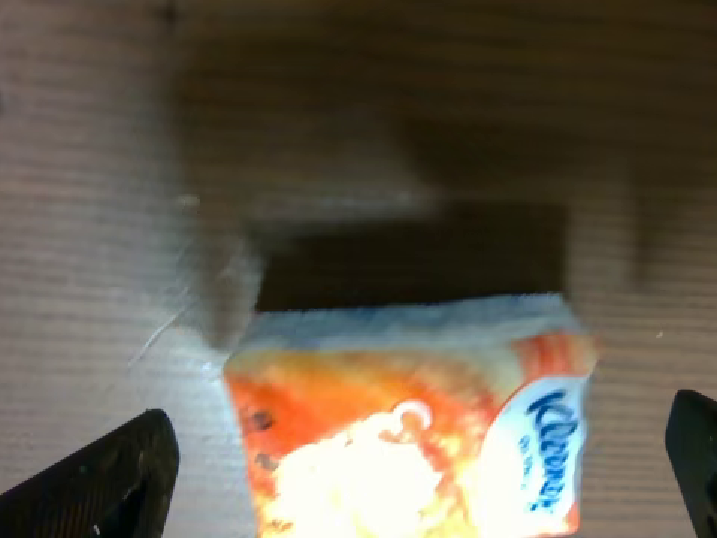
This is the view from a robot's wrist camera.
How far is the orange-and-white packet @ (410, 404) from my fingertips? 0.8 cm
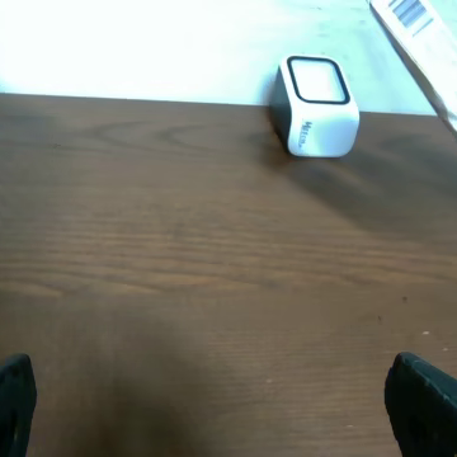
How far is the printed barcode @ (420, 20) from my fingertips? 24.6 cm
